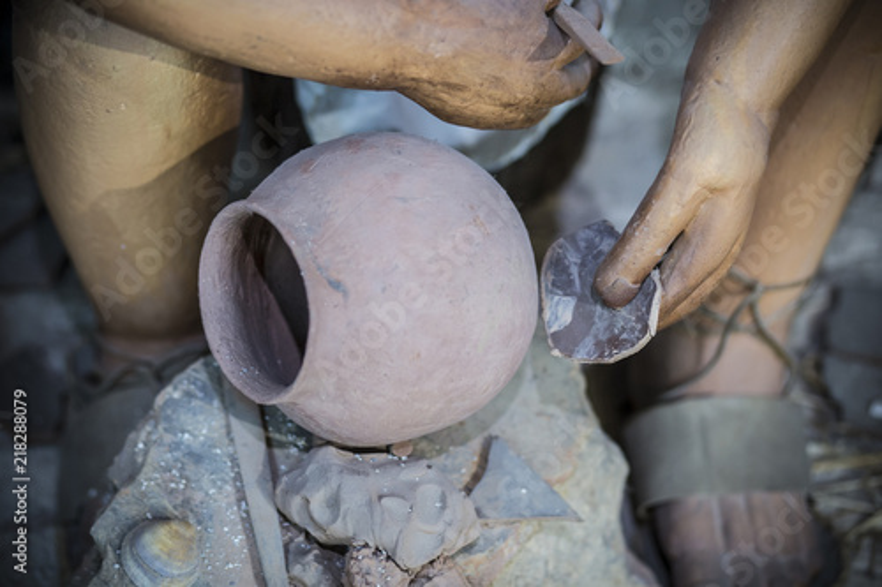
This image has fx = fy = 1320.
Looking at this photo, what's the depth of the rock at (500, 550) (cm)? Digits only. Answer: 84.6
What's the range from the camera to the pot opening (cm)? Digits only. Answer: 89.5
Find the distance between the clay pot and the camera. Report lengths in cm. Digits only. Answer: 74.1
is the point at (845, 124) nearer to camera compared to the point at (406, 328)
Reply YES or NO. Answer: NO.
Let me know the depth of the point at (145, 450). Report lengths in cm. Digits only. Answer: 85.7
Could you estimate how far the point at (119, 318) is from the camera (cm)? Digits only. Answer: 99.2
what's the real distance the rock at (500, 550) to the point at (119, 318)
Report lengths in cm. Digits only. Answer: 34.7
